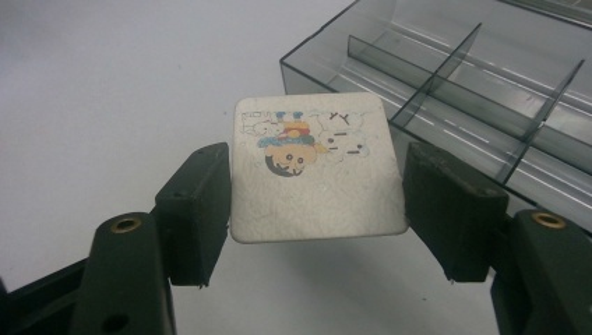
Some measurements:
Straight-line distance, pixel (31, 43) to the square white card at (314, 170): 307mm.
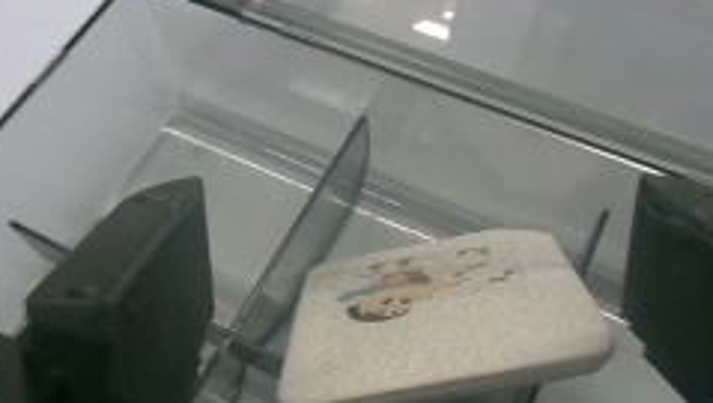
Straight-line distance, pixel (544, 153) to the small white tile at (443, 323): 45mm.
